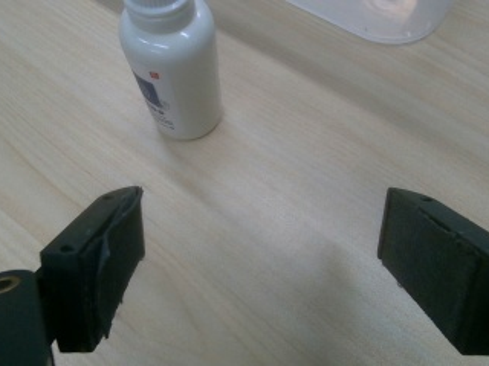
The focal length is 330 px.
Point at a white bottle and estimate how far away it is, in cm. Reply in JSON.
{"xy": [167, 29], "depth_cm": 9.4}
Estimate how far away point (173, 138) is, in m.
0.143
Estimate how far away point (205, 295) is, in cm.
12.2
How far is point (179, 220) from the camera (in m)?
0.133
